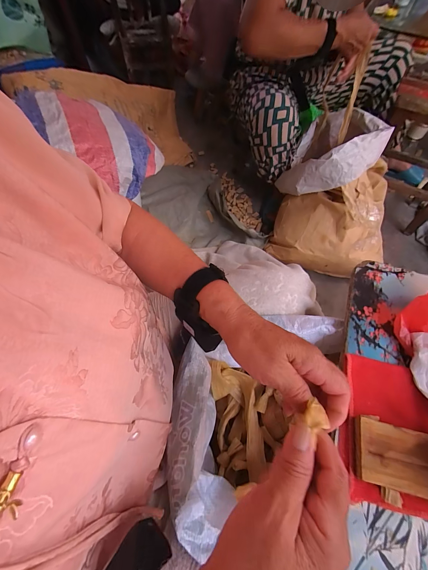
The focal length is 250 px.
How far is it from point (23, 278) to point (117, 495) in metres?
0.204

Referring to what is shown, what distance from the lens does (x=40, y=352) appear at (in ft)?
0.482

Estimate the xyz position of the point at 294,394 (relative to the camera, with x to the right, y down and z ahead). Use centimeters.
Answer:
(6.9, 9.3, 21.6)

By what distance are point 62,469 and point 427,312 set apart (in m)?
0.404

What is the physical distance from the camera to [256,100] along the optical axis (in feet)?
2.492

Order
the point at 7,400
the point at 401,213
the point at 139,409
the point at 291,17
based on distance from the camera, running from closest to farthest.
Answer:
1. the point at 7,400
2. the point at 139,409
3. the point at 291,17
4. the point at 401,213

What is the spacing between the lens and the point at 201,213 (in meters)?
1.051

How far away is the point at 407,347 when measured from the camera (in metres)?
0.335

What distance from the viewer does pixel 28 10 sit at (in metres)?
0.995

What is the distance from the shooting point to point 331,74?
0.872m

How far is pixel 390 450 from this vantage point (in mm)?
274

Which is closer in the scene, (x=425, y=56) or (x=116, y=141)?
(x=116, y=141)

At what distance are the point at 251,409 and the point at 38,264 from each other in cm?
36.1

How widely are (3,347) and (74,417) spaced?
7.0cm

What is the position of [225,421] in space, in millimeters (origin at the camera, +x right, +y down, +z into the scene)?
(19, 219, 408)

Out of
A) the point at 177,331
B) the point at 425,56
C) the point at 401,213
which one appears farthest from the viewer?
the point at 401,213

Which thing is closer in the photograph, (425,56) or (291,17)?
(291,17)

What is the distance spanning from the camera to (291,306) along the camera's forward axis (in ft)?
1.311

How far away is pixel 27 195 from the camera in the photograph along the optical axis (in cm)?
16.0

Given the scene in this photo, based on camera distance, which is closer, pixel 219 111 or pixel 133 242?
pixel 133 242

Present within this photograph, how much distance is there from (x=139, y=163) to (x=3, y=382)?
25.85 inches

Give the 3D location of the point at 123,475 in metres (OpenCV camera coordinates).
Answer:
(-0.080, 0.169, 0.226)

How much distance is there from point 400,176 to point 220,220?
0.928m
